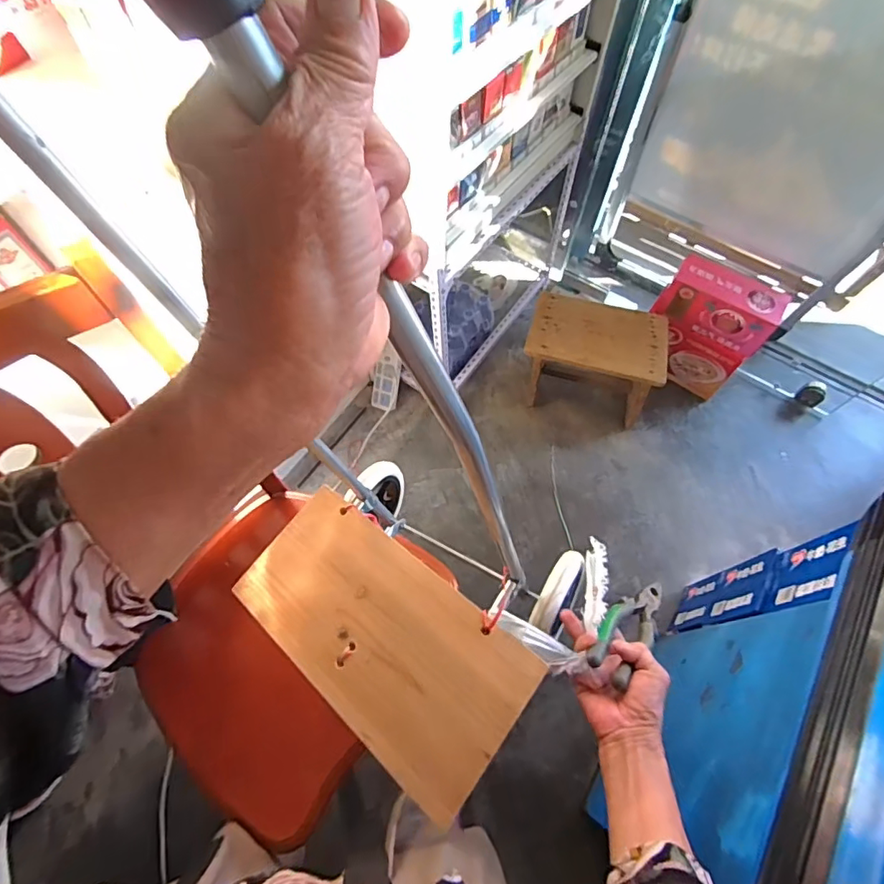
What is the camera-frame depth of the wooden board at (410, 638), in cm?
58.9
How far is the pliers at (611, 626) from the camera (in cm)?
60.0
